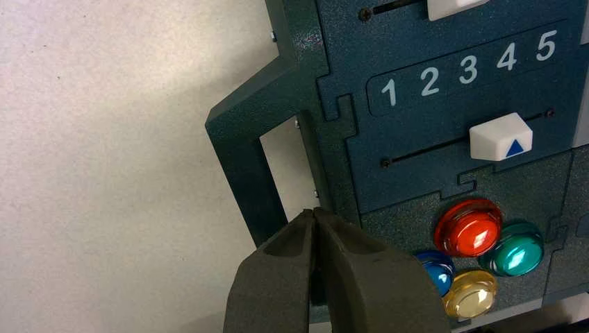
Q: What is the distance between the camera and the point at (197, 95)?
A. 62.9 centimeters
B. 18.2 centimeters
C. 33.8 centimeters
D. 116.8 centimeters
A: B
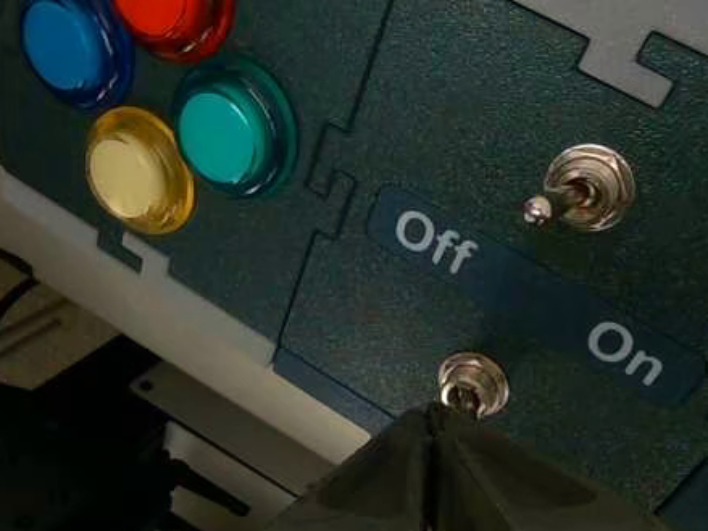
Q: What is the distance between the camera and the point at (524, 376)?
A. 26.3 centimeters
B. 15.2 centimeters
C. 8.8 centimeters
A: B
